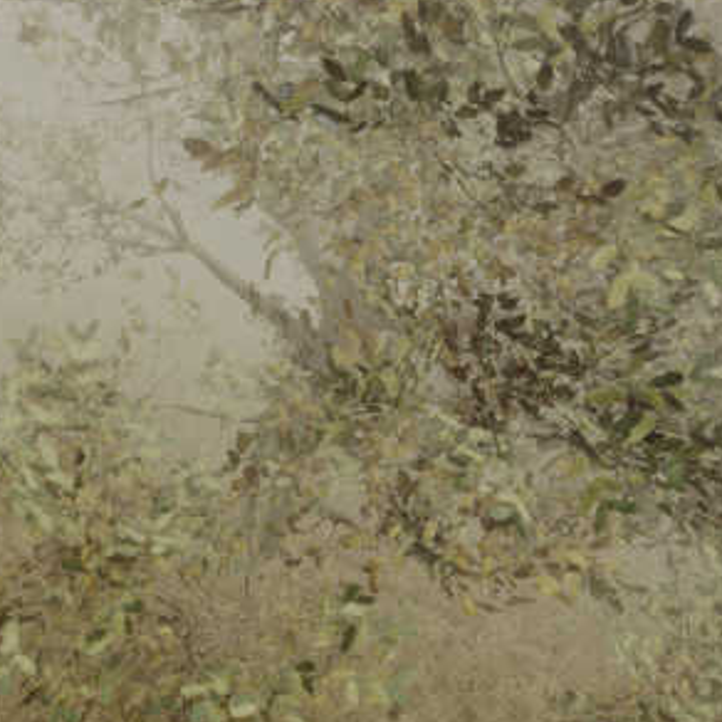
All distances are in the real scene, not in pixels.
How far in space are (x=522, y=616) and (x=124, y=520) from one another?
7.43m

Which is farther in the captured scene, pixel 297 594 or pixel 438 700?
pixel 297 594

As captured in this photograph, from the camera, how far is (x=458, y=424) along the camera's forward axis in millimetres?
4453

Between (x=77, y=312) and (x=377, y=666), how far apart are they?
12244 mm

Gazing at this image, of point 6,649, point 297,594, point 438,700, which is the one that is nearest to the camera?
point 6,649

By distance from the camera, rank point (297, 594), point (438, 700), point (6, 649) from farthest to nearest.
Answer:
point (297, 594)
point (438, 700)
point (6, 649)

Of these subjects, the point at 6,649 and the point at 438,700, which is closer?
the point at 6,649

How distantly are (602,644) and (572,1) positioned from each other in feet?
29.4

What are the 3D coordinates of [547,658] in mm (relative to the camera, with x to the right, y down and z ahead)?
(2227, 3669, 9598)

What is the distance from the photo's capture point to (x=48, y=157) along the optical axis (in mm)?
8981

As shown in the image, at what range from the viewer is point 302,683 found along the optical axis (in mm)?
4605

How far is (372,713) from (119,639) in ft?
8.51

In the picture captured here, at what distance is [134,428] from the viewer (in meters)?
5.41

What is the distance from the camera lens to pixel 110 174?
24.9 meters

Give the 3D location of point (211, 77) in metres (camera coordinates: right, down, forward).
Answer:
(-1.36, -2.44, 7.13)

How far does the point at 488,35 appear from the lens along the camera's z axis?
4.11 metres

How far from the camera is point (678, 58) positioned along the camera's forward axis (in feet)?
11.2

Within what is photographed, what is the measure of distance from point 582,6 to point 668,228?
971mm

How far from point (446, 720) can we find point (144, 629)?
3.23m

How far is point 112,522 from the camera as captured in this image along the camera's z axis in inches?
186

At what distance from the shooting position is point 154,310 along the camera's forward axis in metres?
19.5

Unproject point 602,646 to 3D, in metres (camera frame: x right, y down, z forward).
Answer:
(3.17, 3.87, 10.65)
